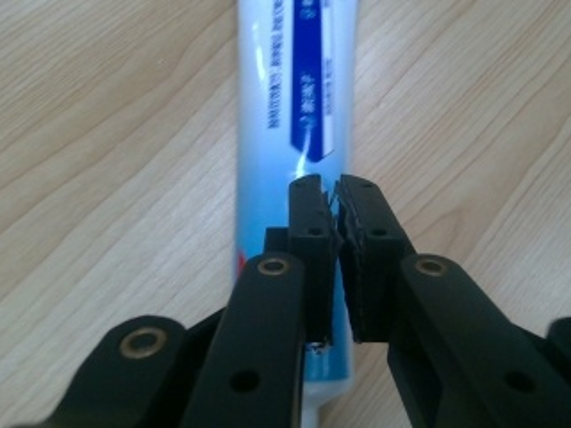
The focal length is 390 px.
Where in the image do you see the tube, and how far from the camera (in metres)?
(298, 107), 0.137 metres

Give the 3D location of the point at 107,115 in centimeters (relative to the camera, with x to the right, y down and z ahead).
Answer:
(-7.1, -4.0, 15.7)

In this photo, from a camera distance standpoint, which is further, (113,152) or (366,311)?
(113,152)

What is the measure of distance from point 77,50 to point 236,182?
0.09m

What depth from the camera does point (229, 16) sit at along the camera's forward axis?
0.551 feet

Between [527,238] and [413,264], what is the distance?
0.347ft

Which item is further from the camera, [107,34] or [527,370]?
[107,34]

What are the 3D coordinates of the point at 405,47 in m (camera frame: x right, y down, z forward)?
(0.053, -0.074, 0.167)

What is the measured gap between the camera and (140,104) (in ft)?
0.52

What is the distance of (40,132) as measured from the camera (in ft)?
0.51

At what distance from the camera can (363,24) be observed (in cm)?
16.9

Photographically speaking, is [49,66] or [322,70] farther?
[49,66]

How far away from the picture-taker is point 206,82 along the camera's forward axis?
0.16 m

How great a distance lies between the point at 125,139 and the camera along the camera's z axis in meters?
0.16

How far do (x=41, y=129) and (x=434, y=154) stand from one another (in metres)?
0.16

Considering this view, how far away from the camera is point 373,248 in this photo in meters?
0.08

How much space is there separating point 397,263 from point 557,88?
0.15 metres

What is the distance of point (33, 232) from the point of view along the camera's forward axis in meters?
0.15
